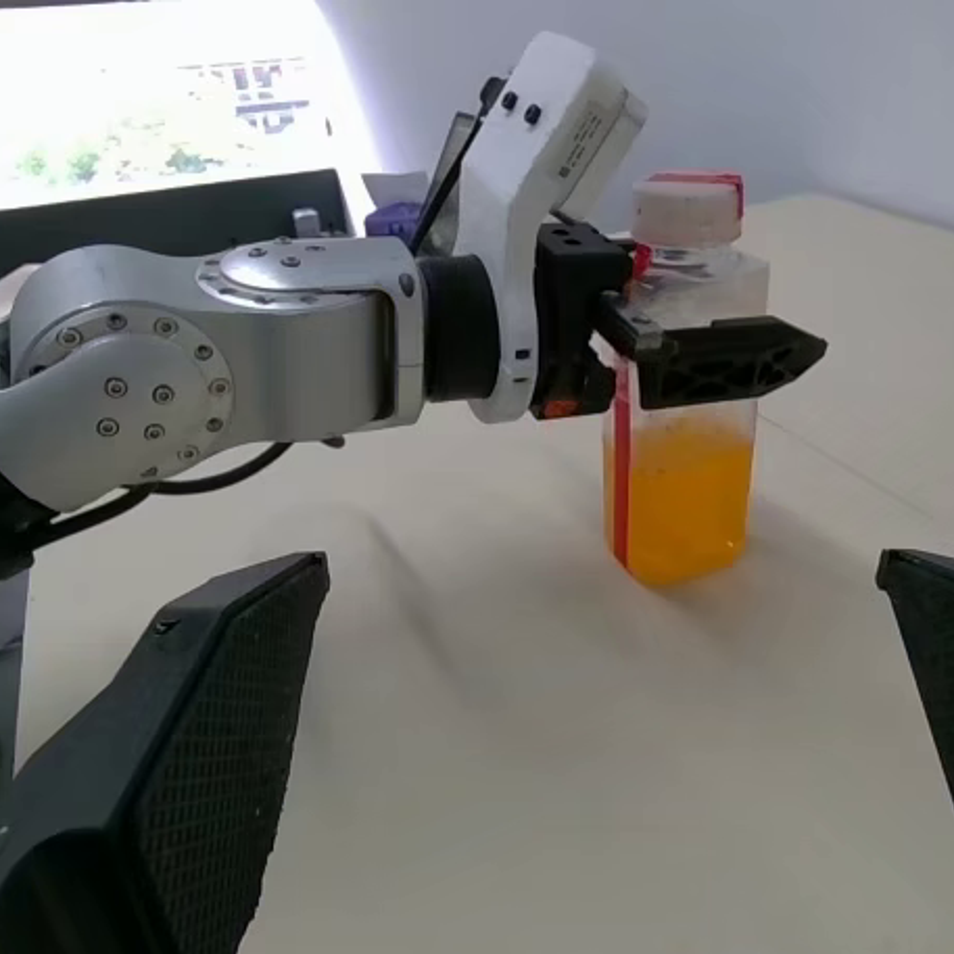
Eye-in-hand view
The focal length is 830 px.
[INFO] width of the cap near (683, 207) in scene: 3.7 centimeters
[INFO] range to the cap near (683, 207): 28.0 centimeters
